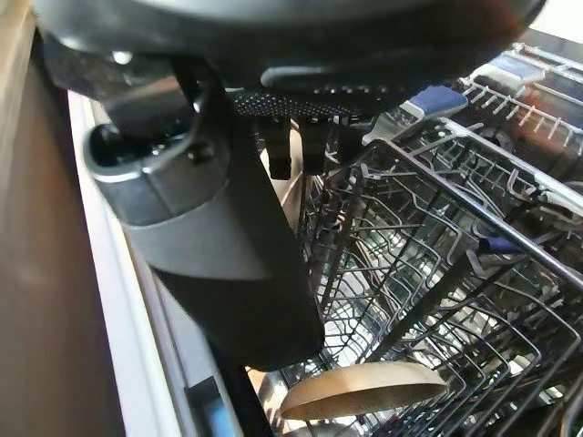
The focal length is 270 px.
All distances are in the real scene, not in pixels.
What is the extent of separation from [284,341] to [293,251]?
0.105 feet

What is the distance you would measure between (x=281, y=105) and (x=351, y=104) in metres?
0.02

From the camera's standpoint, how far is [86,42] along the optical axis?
0.05m

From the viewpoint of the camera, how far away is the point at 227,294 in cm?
6.3

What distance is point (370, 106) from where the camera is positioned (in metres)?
0.07

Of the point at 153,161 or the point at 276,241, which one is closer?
the point at 153,161

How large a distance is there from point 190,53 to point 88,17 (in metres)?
0.02

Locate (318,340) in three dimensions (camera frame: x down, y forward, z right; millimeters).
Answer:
(45, 106, 11)

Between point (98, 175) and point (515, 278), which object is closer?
point (98, 175)

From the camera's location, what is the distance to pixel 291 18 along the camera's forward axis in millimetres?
39

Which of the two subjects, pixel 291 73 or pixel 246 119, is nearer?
pixel 291 73

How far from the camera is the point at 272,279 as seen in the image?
6.6cm

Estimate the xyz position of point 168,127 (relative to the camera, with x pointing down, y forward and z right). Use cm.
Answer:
(-1.7, 4.7, -2.1)

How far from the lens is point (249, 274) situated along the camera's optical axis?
61mm

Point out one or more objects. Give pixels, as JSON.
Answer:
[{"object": "dishwasher rack", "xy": [436, 264]}]

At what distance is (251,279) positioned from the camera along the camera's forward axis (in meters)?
0.06

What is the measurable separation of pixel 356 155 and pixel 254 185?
8.4cm

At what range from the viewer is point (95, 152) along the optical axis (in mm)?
54
